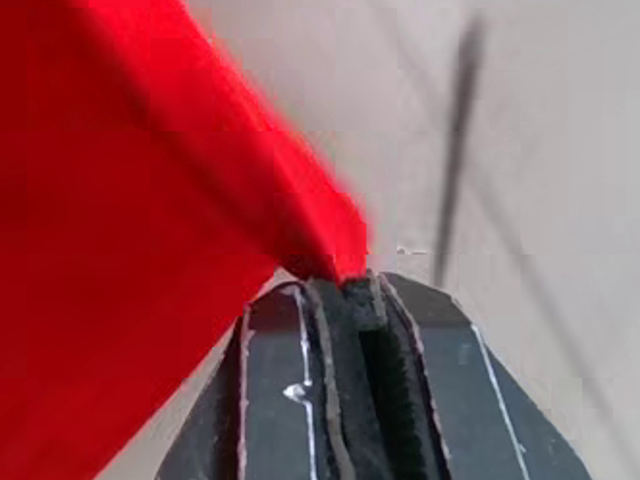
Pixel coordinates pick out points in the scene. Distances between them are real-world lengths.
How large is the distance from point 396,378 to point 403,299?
11 mm

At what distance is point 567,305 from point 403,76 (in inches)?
2.49

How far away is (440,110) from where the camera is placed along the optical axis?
0.139 m

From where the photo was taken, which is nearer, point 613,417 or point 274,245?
point 274,245

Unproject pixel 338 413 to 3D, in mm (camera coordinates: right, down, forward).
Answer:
(2, 15, 67)

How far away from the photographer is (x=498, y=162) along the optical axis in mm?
148

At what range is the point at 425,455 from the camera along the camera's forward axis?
0.064 m

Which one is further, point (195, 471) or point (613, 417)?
point (613, 417)

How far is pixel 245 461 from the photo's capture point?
0.062 metres

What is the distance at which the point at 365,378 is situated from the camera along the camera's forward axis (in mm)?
72

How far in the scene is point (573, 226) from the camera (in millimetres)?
162

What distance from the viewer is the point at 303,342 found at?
7.4 cm

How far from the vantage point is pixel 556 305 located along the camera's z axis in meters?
0.160

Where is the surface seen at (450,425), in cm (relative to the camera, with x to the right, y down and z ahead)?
(1.1, 1.6, 6.5)

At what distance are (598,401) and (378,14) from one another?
97 mm

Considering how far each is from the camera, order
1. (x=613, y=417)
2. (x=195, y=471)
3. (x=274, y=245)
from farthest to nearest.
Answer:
(x=613, y=417)
(x=274, y=245)
(x=195, y=471)

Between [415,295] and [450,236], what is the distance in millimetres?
60

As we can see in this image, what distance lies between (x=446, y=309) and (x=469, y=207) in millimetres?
68

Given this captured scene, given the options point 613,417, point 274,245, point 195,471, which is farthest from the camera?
point 613,417

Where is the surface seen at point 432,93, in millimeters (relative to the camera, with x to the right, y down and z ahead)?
(20, -27, 138)

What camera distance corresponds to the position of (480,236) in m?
0.145
